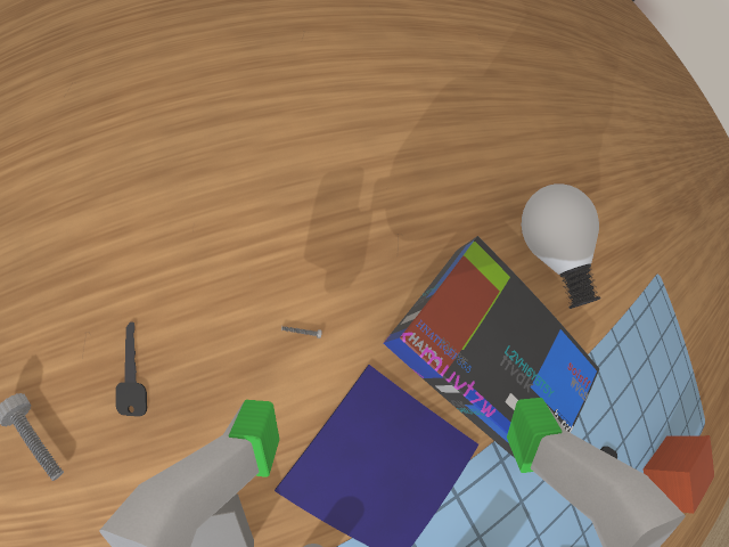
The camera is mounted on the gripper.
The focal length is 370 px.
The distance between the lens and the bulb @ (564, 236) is 22 cm.
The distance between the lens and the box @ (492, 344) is 20 cm.
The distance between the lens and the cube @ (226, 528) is 13 cm.
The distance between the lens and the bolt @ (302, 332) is 20 cm.
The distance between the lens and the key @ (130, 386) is 16 cm.
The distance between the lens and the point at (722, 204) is 47 cm.
